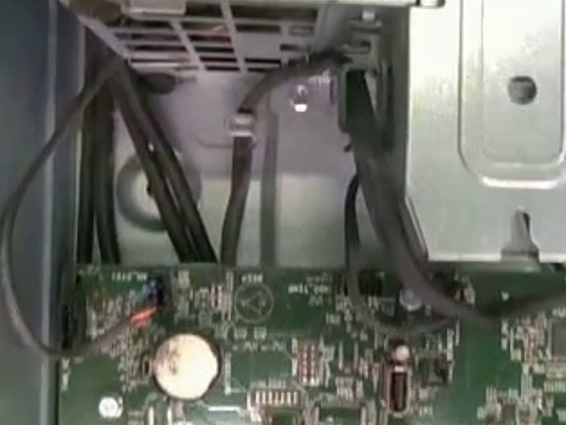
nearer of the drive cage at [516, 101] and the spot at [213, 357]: The drive cage at [516, 101]
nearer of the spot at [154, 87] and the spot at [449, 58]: The spot at [449, 58]
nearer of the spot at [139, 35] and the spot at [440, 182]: The spot at [440, 182]
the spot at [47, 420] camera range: 0.227 m
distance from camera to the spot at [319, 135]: 0.244 m
